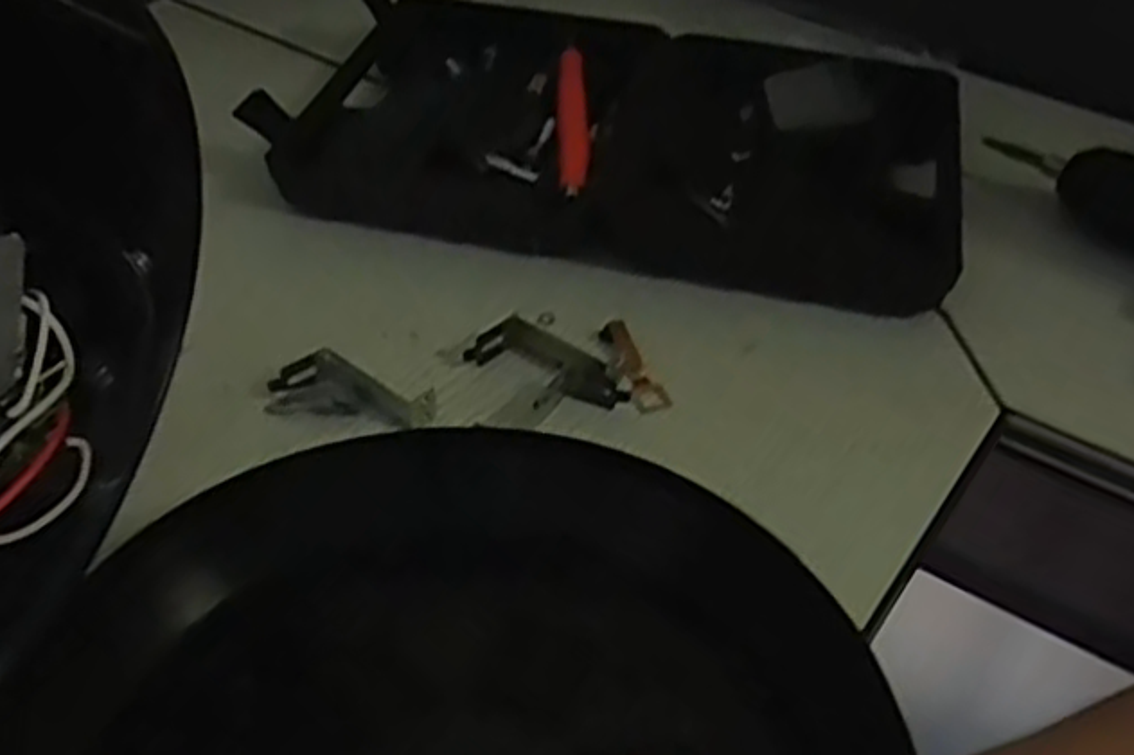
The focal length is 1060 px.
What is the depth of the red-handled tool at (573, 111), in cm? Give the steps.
Edge pixels: (568, 47), (576, 194)
Real span across the view: about 7.9 cm
Apparent span = sqrt((576 - 568)^2 + (194 - 47)^2) = 147 px
Depth = focal length * real span / apparent span = 1060 * 7.9 / 147 = 57.0 cm
